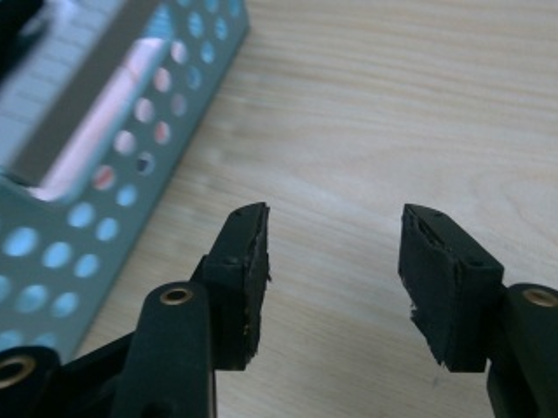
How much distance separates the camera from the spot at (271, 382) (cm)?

About 13.8 centimetres

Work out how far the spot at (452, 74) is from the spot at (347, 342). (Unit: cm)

About 13.1 centimetres

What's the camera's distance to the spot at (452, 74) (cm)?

About 17.3 centimetres

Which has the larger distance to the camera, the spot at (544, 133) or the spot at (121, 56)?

The spot at (544, 133)

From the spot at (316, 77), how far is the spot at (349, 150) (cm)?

About 4.5 centimetres

